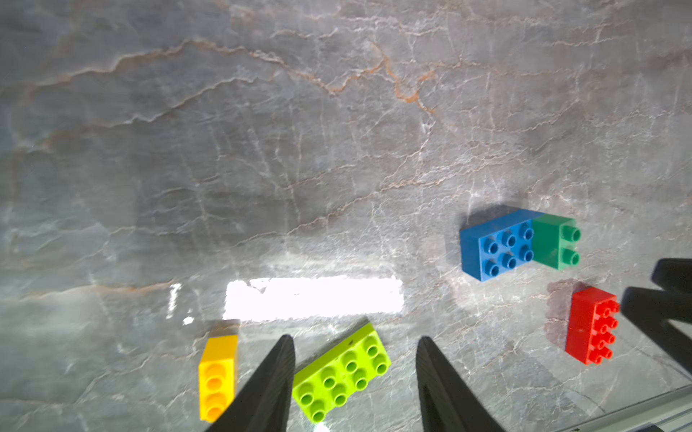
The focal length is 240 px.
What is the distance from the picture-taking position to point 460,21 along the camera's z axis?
0.493ft

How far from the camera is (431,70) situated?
150 millimetres

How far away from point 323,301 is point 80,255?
0.397 feet

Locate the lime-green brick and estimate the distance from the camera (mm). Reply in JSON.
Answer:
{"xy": [341, 373], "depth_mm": 157}

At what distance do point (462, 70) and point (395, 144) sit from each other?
0.065 metres

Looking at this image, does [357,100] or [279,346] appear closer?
[279,346]

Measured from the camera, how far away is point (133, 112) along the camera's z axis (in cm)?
10.8

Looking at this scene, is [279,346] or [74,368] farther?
[74,368]

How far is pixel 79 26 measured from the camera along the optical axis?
98 mm

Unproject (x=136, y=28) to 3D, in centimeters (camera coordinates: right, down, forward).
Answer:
(-9.3, -7.5, 10.3)

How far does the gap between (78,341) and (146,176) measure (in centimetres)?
8.3

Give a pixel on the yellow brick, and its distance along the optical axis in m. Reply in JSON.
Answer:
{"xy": [216, 373], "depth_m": 0.118}

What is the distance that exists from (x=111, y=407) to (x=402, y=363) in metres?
0.176

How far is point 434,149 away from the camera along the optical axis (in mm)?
160

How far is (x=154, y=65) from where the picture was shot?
0.352ft

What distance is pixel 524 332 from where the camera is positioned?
22.7cm

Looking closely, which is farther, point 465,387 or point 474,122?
point 474,122

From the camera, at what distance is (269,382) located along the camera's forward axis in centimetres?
6.9

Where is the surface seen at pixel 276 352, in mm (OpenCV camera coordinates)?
(-26, 44, 82)
